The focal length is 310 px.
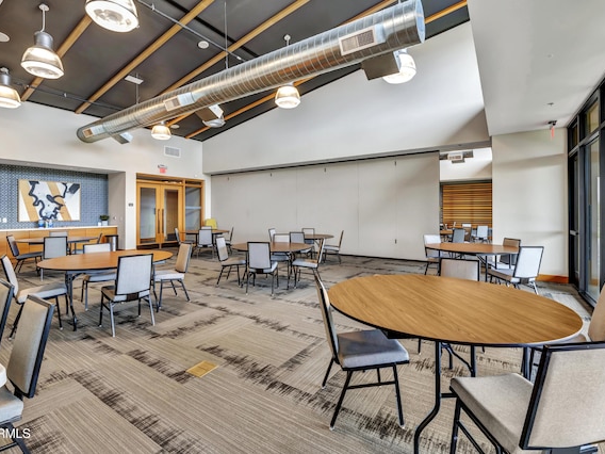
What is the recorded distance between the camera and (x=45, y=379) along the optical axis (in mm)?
2494

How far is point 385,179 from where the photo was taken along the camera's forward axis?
8590 mm

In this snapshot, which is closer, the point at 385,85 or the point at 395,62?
the point at 395,62

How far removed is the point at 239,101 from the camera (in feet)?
28.9

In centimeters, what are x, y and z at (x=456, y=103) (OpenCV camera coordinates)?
(339, -271, 690)

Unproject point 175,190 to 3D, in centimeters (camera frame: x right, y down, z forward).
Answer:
(-467, -134, 1122)

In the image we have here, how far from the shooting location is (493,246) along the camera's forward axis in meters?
5.04

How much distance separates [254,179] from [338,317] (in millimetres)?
7962

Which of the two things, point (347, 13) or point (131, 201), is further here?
point (131, 201)

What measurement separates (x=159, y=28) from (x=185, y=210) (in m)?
7.14

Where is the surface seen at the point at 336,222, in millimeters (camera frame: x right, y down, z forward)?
(1011, -142, 9399)

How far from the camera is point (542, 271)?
19.9 ft

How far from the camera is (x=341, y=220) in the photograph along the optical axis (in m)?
9.31

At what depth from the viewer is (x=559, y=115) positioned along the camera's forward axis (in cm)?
512

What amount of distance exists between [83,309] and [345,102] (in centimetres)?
751

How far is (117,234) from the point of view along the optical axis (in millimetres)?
9612

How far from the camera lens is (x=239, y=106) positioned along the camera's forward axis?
9088mm

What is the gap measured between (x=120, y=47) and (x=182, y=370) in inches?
236

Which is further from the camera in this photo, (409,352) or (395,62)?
(395,62)

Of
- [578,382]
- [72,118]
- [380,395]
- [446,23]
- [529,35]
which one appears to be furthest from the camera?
[72,118]

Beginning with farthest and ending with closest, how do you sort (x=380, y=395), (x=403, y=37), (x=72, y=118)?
(x=72, y=118) > (x=403, y=37) > (x=380, y=395)

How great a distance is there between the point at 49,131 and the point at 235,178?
5.50 meters

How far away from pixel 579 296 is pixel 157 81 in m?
9.08
